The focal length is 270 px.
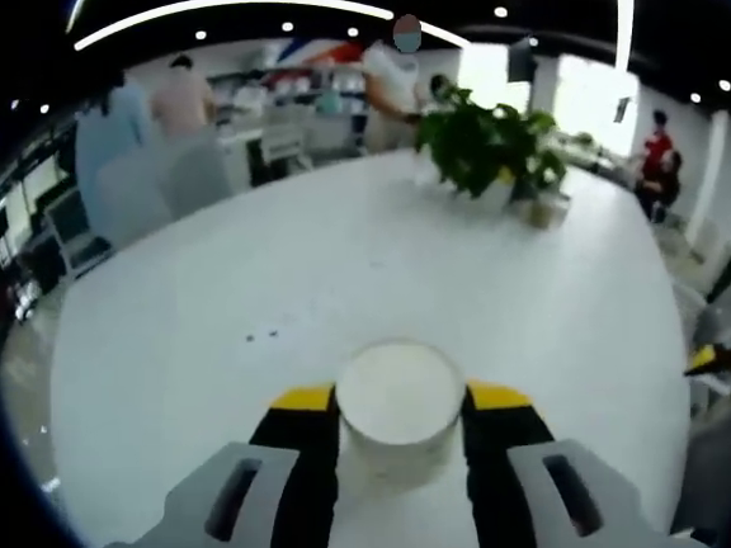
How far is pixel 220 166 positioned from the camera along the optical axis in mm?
767

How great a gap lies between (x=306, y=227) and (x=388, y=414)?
518 mm

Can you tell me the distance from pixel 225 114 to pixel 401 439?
5111mm

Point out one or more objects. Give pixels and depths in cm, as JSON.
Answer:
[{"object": "potted plant", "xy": [487, 142], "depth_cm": 43.9}, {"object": "white paper cup", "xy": [400, 405], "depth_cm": 9.3}]

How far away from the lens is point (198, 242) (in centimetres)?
54.6

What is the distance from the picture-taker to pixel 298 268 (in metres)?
0.449

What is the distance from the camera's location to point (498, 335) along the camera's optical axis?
0.316 metres

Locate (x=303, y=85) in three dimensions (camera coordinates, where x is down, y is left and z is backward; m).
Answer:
(-3.417, 1.224, -3.996)

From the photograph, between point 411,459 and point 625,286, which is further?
point 625,286

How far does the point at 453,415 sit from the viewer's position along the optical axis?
86mm

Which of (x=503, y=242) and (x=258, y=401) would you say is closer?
(x=258, y=401)

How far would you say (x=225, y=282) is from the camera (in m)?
0.424

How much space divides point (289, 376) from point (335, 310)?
0.116m

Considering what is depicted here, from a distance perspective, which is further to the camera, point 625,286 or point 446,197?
point 446,197

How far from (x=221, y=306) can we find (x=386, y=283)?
0.262 metres

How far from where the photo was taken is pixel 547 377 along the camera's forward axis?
25.3cm

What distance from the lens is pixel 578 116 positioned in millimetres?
3017

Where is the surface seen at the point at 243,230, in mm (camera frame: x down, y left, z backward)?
(-99, 286, -579)
